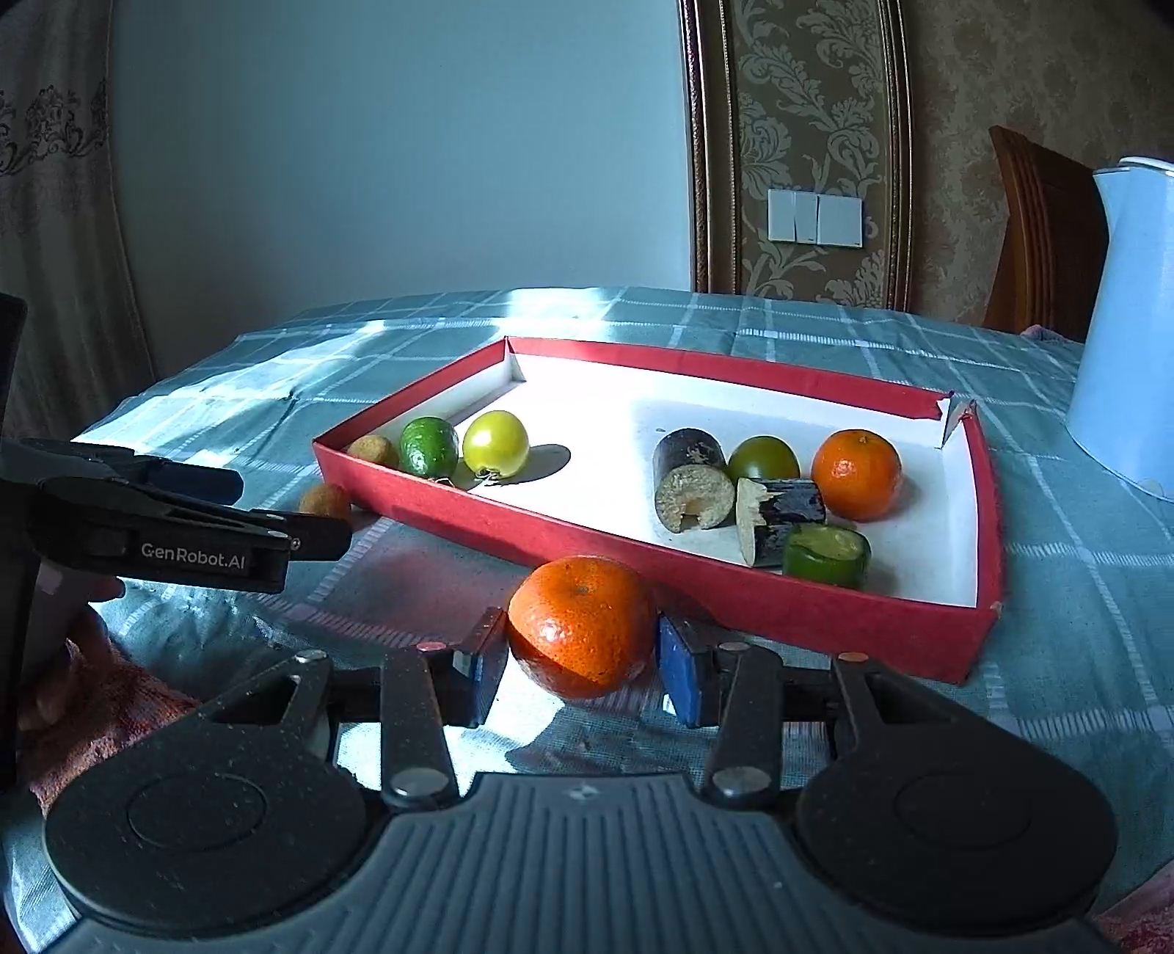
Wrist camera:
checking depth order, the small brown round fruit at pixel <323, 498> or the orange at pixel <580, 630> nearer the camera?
The orange

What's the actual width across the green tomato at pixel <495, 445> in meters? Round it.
0.03 m

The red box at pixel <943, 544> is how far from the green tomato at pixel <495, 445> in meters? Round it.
0.22 m

